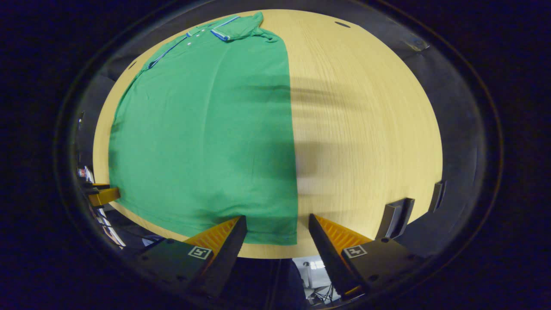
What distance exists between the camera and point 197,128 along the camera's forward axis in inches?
5.00

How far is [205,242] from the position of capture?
3.03 inches

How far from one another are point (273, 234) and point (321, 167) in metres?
0.09

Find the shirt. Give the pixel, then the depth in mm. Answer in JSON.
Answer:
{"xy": [202, 137], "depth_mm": 127}

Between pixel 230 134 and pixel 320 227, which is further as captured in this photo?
pixel 230 134

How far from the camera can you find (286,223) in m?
0.13

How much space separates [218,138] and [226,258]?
4.77 inches

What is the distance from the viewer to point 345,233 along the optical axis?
0.09 meters

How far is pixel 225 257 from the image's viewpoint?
0.07m

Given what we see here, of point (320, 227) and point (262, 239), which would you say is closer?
point (320, 227)

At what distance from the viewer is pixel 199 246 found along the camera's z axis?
0.227ft

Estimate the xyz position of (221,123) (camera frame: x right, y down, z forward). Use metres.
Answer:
(-0.055, -0.040, 0.128)

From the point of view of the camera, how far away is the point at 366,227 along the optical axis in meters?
0.13

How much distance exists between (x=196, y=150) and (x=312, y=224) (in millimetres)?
144

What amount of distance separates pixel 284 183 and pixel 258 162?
32 millimetres

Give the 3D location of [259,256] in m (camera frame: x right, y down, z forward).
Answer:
(-0.020, 0.133, 0.124)

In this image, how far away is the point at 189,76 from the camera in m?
0.13
